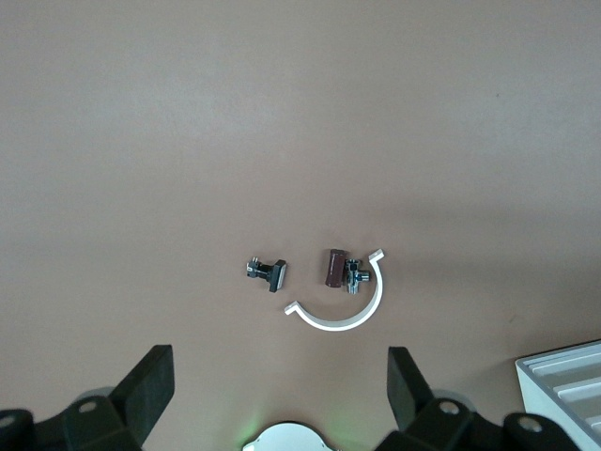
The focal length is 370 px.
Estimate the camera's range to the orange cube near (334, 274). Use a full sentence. There isn't an orange cube in this view.
How far is the black clip near (267, 273) from me, looking through this camera? Use a full sentence. In camera coordinates, the black clip near (267, 273) has a depth of 618 millimeters.
What's the camera depth reading for the spot at pixel (545, 286)? Use a full sentence. The estimated depth of the spot at pixel (545, 286) from the camera is 630 millimeters.
